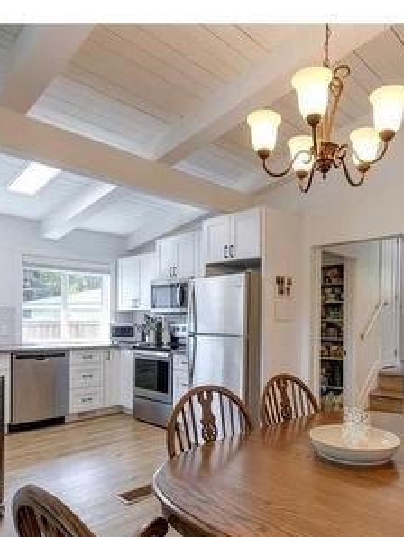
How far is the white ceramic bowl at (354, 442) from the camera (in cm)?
147.9
